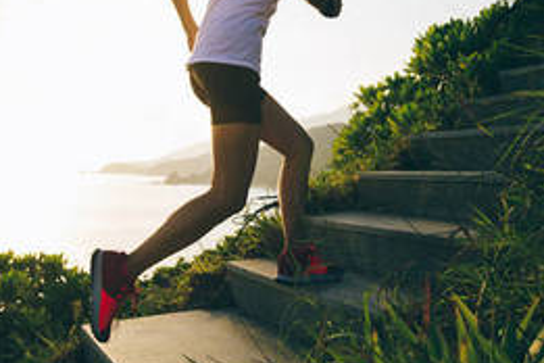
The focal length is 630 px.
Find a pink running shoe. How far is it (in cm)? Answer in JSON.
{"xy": [107, 291], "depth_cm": 161.5}
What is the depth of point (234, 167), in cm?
153.5
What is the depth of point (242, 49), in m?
1.536
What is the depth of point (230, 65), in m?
1.532
